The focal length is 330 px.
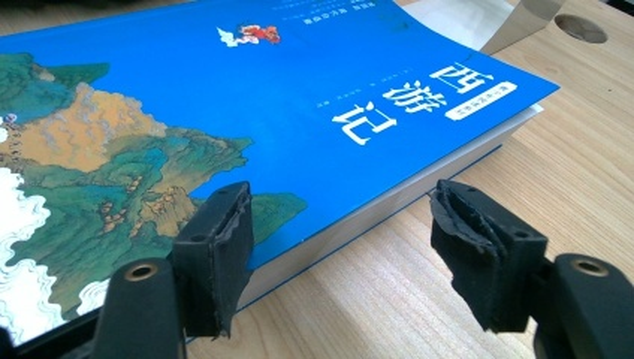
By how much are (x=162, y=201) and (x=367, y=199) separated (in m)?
0.075

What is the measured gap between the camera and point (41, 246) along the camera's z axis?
0.100m

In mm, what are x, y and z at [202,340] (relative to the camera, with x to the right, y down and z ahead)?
(-36, 51, 103)

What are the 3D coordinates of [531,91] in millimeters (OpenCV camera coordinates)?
(107, -44, 160)

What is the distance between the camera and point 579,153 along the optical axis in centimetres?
20.9

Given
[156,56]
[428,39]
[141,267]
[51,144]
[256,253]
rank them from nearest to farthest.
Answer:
[141,267]
[256,253]
[51,144]
[156,56]
[428,39]

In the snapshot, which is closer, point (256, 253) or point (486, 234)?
point (486, 234)

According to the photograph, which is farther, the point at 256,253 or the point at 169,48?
the point at 169,48

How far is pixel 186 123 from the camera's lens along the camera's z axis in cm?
13.9

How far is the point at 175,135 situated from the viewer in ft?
0.441

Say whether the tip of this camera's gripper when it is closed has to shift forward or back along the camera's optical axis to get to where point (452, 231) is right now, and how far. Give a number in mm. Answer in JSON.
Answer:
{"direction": "back", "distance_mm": 28}

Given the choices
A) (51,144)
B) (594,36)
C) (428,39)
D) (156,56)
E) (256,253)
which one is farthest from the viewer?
(594,36)

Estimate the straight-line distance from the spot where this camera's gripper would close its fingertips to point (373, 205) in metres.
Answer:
0.018

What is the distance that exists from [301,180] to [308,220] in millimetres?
18

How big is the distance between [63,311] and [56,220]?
0.108 feet

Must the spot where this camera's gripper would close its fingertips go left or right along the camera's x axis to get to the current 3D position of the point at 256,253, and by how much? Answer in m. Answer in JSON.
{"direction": "left", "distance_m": 0.027}

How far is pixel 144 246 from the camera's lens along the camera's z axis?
4.15 inches

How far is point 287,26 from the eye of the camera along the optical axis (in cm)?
19.0

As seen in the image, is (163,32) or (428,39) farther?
(428,39)

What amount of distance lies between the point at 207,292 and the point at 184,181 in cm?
6.6

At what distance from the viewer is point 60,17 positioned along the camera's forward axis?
0.708 feet

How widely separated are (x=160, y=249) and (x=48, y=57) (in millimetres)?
118

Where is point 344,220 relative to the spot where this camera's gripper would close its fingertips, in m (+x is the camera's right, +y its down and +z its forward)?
(0.002, 0.007, 0.008)

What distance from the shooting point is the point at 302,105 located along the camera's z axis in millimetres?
152

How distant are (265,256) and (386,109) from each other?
94 millimetres

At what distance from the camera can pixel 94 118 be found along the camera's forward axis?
134 mm

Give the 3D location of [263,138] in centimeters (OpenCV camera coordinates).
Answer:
(-2.2, -1.8, 13.9)
